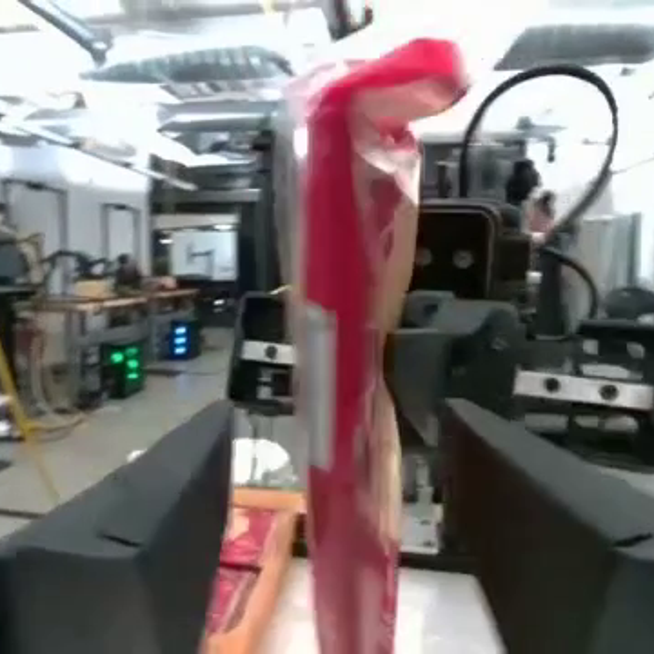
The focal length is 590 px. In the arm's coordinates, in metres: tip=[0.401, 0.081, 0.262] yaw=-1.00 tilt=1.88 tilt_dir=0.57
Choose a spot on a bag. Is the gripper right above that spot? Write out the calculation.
Bag: at (353, 346)
Where the gripper would land: (337, 472)
Offset right in the image ≈ 0.002 m
Offset up in the image ≈ -0.010 m (as if seen from straight overhead; perspective puts the point's pixel above the landing spot)
Image right, in the arm's axes = (cos(yaw), sin(yaw)) = (cos(-1.00), sin(-1.00)) = (0.540, -0.841)
Image up, in the arm's axes = (-sin(yaw), cos(yaw)) = (0.841, 0.540)
Move = offset right × image right + offset up × image up = 0.002 × (0.540, -0.841) + (-0.010) × (0.841, 0.540) = (-0.007, -0.007) m
Goal = tip + move = (0.401, 0.081) + (-0.007, -0.007) = (0.394, 0.074) m
Length of the move = √((-0.007)² + (-0.007)²) = 0.010 m
Lined up (within 0.02 m)? 0.010 < 0.02, so yes
